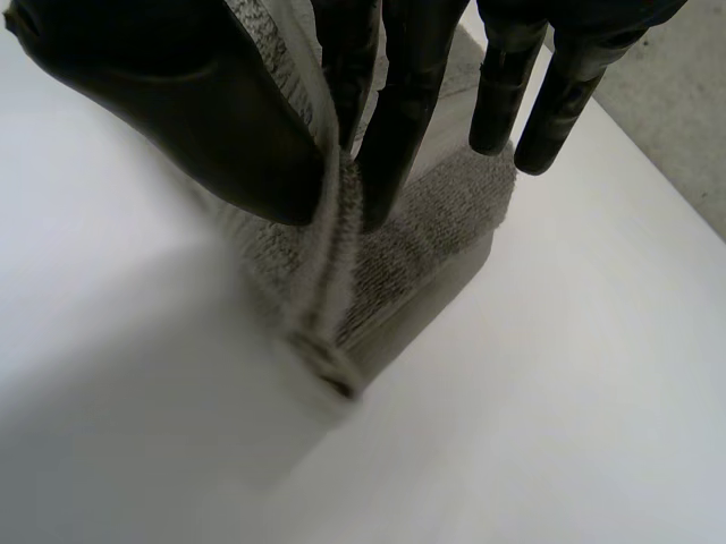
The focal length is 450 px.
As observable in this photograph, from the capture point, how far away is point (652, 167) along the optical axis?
1.780ft

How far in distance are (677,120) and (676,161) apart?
49mm

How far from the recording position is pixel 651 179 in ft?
1.72

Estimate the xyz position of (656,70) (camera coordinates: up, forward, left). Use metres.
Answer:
(0.236, 0.528, -0.355)

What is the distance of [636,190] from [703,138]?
0.12 m

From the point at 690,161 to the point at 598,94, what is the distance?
138mm

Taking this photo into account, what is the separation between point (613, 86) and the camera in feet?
1.85

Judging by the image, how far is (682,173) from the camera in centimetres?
54.8

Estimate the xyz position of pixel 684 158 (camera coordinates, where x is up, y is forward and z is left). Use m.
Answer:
(0.135, 0.541, -0.398)

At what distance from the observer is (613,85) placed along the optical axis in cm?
56.3

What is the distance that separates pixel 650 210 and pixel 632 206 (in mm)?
36

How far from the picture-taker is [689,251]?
0.47 meters

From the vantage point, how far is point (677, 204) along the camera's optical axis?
521 mm

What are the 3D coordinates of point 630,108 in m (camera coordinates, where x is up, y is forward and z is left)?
(0.203, 0.560, -0.343)

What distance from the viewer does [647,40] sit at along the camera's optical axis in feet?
1.72

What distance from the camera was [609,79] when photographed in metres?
0.56
